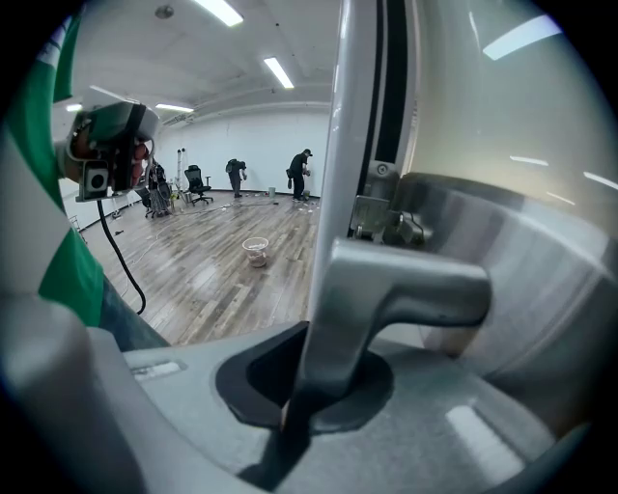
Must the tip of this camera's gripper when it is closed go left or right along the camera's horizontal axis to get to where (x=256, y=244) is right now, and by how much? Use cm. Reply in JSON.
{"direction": "left", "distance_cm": 60.2}

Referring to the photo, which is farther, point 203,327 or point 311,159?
point 311,159

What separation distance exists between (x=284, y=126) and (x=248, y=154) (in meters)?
1.23

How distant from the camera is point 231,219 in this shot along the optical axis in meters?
2.46

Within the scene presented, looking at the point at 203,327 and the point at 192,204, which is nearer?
the point at 203,327

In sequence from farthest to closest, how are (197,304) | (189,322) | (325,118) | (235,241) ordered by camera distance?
(325,118), (235,241), (197,304), (189,322)

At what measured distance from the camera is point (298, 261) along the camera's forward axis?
5.294ft

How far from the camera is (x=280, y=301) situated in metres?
1.16

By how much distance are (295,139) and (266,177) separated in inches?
49.91

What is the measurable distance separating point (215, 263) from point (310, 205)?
8.336ft

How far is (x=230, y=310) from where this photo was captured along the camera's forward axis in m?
1.05

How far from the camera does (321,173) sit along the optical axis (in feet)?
11.72

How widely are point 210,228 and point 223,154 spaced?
288.8 cm

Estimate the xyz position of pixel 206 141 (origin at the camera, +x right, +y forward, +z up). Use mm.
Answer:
(-3208, 3262, 3208)

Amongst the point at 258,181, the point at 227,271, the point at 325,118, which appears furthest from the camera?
the point at 258,181

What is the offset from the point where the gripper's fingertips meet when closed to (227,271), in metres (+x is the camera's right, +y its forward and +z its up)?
(-0.883, 1.292, -0.204)

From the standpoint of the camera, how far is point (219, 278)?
1.31 meters

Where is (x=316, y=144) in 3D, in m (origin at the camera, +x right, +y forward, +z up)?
(0.099, 3.232, 2.595)

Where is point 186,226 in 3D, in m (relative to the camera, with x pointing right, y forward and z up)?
(-2.228, 2.117, 0.373)

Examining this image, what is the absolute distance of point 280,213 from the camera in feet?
9.44

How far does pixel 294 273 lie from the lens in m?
1.45

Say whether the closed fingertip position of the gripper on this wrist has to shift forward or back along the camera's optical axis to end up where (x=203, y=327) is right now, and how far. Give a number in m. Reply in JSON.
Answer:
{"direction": "forward", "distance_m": 0.766}

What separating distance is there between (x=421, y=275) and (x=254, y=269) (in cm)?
157.3

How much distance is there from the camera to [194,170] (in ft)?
8.69

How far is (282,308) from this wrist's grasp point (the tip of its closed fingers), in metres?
1.12

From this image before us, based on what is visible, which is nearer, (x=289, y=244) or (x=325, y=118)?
(x=289, y=244)

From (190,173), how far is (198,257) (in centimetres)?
256.8
